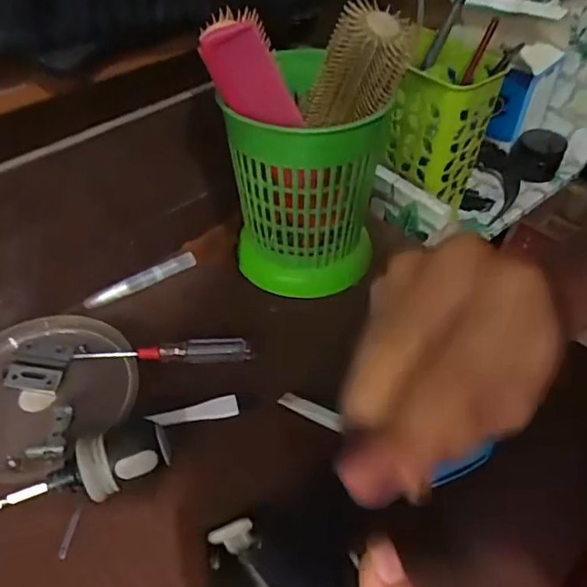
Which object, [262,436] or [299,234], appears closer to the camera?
[262,436]

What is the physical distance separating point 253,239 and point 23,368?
0.205 metres

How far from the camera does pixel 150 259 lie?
465 millimetres

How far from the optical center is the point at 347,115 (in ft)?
1.196

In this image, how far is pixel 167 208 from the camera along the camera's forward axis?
1.471 feet

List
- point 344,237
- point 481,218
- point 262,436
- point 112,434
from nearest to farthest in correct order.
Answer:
1. point 112,434
2. point 262,436
3. point 344,237
4. point 481,218

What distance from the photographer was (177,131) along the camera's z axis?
409 millimetres

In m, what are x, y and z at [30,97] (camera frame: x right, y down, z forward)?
(-0.156, -0.116, 0.317)

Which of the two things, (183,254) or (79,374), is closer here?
(79,374)

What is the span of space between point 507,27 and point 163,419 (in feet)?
1.736

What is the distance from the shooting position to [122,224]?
0.433 m

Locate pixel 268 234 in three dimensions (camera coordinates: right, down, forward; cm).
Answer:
(-2.0, -4.6, 41.7)

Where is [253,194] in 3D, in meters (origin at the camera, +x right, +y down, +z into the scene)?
(-0.029, -0.072, 0.390)

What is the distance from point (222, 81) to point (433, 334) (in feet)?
0.759

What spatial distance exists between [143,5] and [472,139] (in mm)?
296

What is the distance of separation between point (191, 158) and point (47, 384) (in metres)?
0.206

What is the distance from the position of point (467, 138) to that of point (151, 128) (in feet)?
0.876

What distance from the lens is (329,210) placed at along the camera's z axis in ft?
1.268

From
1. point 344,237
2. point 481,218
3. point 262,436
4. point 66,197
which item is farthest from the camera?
point 481,218

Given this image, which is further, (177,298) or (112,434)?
(177,298)

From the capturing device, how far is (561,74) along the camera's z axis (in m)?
0.637

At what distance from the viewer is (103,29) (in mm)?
308

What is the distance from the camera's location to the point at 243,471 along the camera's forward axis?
0.328 meters
